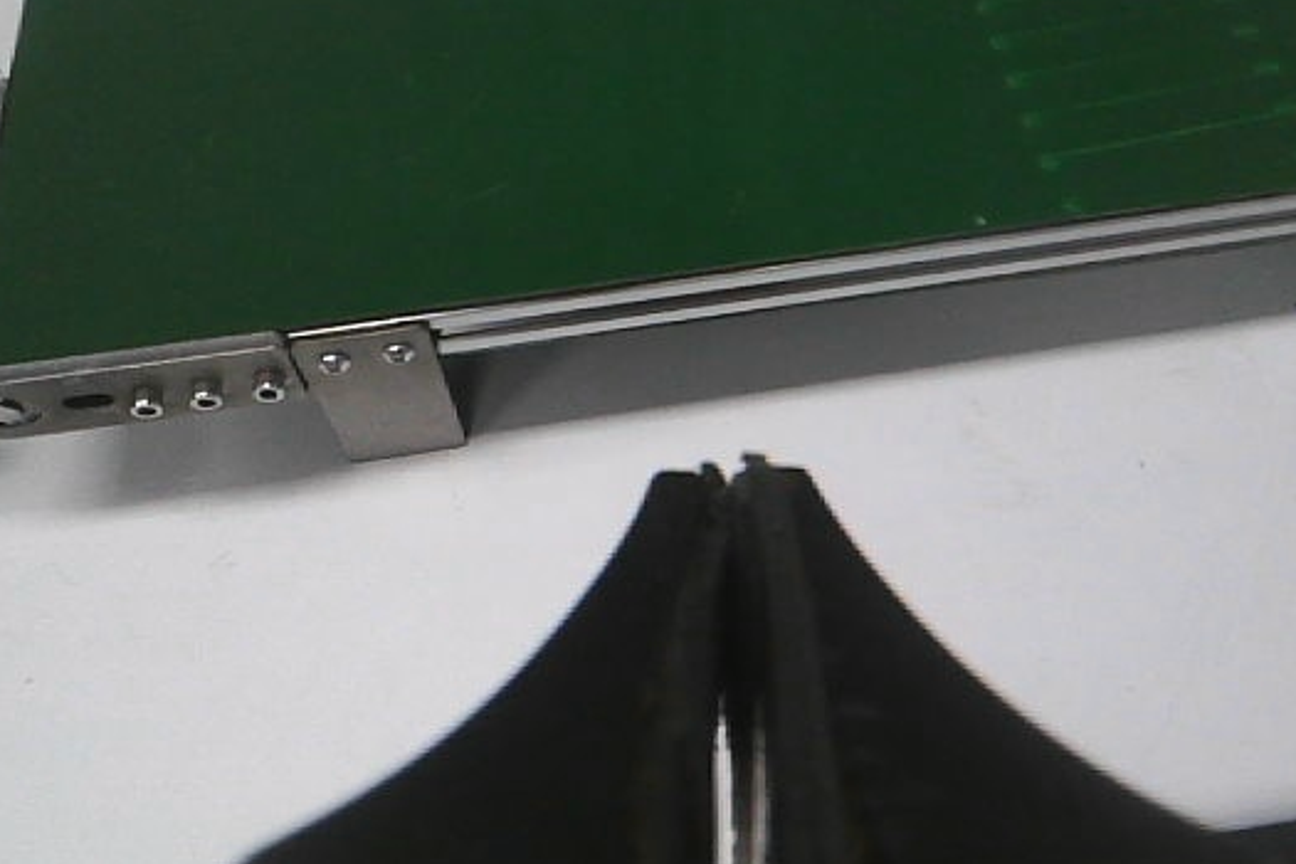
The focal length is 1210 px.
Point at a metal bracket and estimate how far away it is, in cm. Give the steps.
Location: (376, 381)
Opposite edges: (318, 400), (442, 379)
Size in pixels = √((442 − 318)² + (400 − 379)²) = 126 px
Physical size ≈ 3.3 cm
Depth = focal length × physical size ÷ size in pixels = 1210 × 3.3 ÷ 126 = 31.7 cm
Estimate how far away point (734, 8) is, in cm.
36.2
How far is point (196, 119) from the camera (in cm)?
33.3
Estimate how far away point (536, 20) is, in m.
0.357
